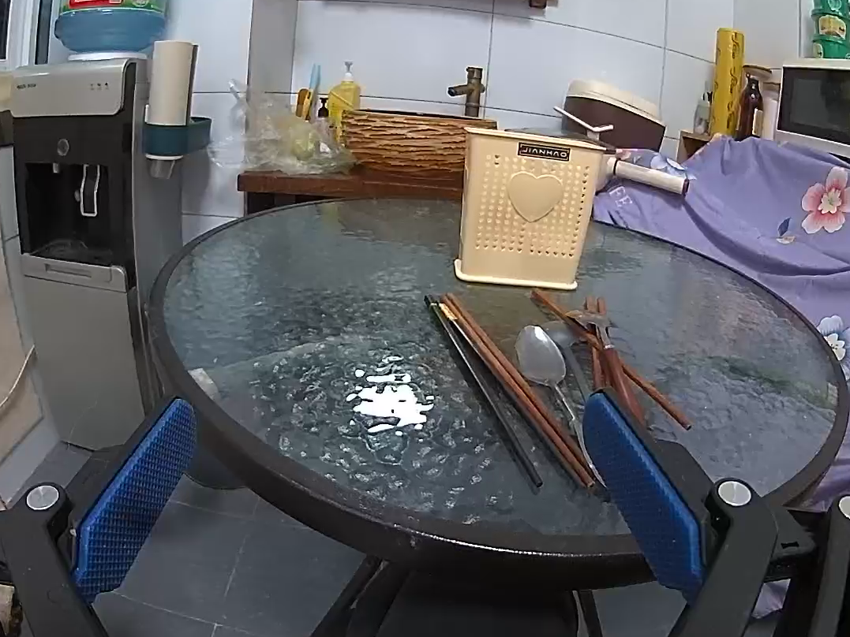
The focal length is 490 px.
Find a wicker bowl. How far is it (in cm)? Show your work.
Location: (398, 143)
Opposite edges: (416, 173), (420, 114)
Apparent size = √((420 - 416)² + (173 - 114)²) = 59 px
True size ≈ 13.3 cm
Depth = focal length · true size / apparent size = 490 · 13.3 / 59 = 110.5 cm
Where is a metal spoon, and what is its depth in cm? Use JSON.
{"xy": [538, 356], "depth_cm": 32.8}
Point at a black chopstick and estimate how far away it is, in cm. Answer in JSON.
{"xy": [468, 356], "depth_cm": 34.7}
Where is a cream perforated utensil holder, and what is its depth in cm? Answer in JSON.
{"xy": [529, 185], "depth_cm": 46.2}
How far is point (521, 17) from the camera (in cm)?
131.1
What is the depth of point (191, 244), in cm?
54.7
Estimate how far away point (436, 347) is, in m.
0.365
